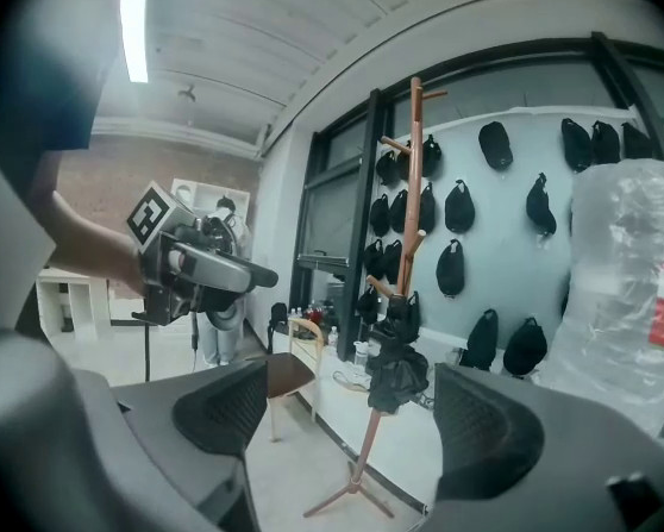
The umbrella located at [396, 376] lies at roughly 337 mm from the camera.
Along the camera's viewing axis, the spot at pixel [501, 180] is 599 mm out.
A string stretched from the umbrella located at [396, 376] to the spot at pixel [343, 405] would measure 761 mm.
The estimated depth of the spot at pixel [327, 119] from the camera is 1688 mm.
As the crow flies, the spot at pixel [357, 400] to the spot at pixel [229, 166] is 3106 mm.
